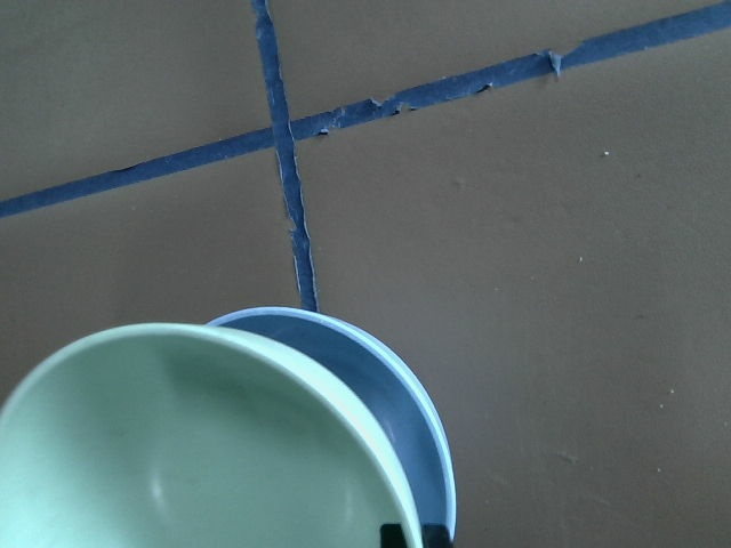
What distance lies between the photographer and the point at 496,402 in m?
0.234

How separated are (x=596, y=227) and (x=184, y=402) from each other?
0.175m

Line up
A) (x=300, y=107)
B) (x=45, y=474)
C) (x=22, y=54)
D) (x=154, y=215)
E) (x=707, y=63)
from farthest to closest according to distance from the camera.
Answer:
(x=22, y=54)
(x=154, y=215)
(x=300, y=107)
(x=707, y=63)
(x=45, y=474)

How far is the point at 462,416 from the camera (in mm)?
239

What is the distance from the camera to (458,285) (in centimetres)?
23.7

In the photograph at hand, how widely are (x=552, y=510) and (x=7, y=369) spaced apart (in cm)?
32.0

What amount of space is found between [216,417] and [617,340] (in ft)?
0.530

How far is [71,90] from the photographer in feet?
0.979

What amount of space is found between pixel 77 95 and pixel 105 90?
0.020m

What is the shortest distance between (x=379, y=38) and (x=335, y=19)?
0.080 ft

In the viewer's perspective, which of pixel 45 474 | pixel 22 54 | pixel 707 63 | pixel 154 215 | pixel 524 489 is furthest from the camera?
pixel 22 54

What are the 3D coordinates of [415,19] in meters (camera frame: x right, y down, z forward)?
(0.022, -0.113, 0.237)

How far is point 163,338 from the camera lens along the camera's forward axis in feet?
0.590

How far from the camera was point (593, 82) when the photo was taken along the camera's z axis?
215 millimetres

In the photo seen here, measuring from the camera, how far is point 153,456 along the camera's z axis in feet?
0.629

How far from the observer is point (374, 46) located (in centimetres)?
24.3

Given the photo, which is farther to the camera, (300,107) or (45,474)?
(300,107)

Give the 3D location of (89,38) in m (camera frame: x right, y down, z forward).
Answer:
(-0.154, -0.130, 0.293)

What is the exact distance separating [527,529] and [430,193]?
15.5 cm

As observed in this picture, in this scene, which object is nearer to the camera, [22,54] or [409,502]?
[409,502]

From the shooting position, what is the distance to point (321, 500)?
0.617 ft

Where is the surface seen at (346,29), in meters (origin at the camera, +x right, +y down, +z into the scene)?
(-0.009, -0.114, 0.247)

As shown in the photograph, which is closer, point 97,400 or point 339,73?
point 97,400
